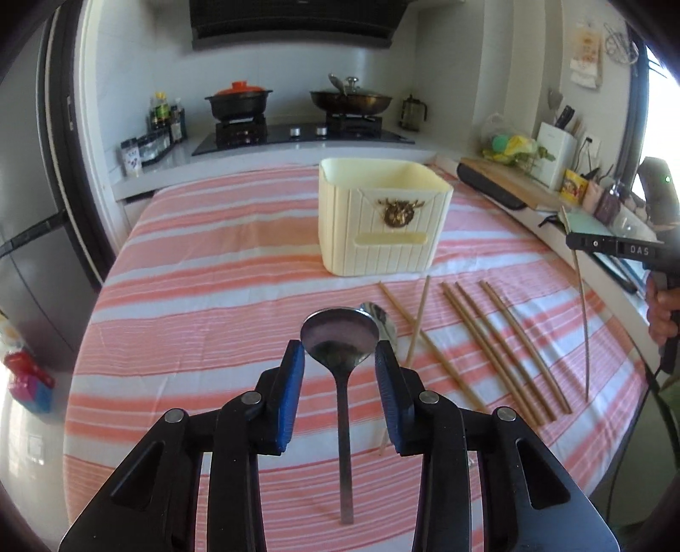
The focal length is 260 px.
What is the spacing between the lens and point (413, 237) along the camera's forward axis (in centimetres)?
32.2

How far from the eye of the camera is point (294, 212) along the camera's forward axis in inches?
18.49

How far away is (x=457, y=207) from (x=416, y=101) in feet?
2.804

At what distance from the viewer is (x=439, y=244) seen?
41.5 cm

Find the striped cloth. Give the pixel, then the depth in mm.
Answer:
[212, 271], 336 mm

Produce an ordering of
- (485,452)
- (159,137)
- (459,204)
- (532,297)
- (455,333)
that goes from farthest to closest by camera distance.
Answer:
(159,137)
(459,204)
(532,297)
(455,333)
(485,452)

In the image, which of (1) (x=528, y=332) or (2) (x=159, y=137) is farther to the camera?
(2) (x=159, y=137)

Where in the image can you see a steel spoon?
(340, 333)

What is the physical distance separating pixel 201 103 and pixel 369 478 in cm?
133.6

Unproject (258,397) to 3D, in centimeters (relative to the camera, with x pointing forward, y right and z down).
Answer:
(7.4, -2.5, 3.6)

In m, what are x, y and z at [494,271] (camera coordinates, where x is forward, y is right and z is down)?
(0.379, 0.258, -0.016)

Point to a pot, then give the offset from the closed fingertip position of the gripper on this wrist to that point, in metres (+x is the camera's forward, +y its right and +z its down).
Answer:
(237,102), offset (0.549, -0.332, -0.632)

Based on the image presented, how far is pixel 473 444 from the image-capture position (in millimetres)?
60

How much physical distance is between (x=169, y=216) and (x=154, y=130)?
658mm

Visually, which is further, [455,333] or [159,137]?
[159,137]

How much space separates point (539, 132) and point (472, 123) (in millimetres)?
291

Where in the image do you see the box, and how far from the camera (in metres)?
[383,216], 0.293 metres

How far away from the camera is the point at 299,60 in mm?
872

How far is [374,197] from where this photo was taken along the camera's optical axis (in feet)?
0.905

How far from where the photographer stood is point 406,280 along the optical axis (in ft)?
1.141

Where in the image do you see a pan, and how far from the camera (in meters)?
[351, 99], 0.740 meters

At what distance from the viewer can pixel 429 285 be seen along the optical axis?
13.50 inches
